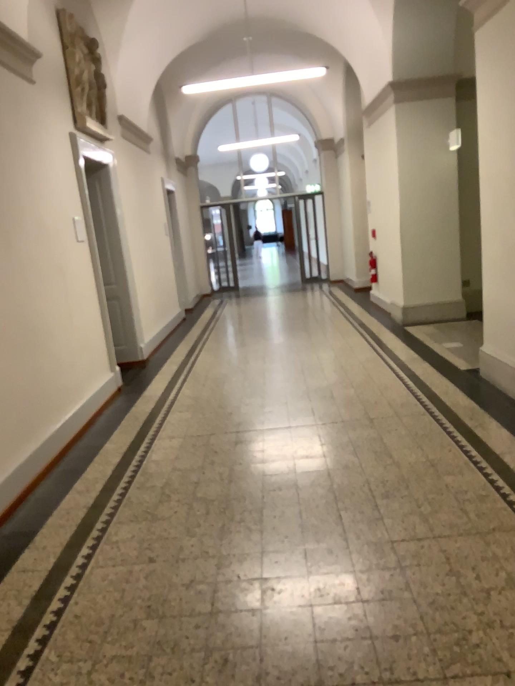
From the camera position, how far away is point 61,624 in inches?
89.0

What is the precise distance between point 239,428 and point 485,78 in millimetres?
3181

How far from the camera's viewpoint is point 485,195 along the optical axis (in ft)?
14.4

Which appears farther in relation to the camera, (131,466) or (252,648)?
(131,466)

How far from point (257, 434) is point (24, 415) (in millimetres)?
1596

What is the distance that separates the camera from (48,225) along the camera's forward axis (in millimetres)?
4434

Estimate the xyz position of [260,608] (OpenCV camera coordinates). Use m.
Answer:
(0.01, 1.06, 2.24)

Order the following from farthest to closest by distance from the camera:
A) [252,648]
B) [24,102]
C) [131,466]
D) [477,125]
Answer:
[477,125] > [24,102] > [131,466] > [252,648]

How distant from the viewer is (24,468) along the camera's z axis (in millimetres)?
3529

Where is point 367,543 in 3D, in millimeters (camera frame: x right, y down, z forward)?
(503, 938, 2598)

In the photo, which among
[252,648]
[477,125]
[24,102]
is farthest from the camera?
[477,125]

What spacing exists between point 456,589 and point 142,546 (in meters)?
1.46

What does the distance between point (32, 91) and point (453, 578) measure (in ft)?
14.0

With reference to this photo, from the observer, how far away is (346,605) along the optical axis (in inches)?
86.7

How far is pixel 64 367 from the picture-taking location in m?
4.43

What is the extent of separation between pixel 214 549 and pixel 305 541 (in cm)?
44

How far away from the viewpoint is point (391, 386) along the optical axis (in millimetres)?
4863

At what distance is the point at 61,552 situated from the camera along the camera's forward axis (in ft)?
9.10

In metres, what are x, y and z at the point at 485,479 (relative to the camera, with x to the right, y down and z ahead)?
(1.24, 0.76, 3.08)

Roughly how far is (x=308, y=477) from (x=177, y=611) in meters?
1.28

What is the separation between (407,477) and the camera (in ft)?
10.5
